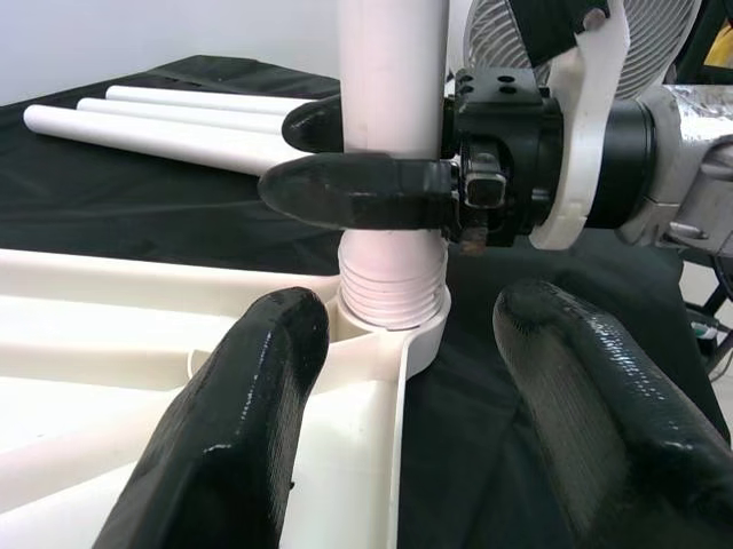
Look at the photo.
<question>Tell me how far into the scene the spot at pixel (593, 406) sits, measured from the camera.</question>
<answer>2.5 in</answer>
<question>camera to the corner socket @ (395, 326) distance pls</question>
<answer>8.1 in</answer>
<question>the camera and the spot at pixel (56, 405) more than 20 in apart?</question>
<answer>no</answer>
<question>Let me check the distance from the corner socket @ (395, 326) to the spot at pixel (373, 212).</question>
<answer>2.8 in</answer>
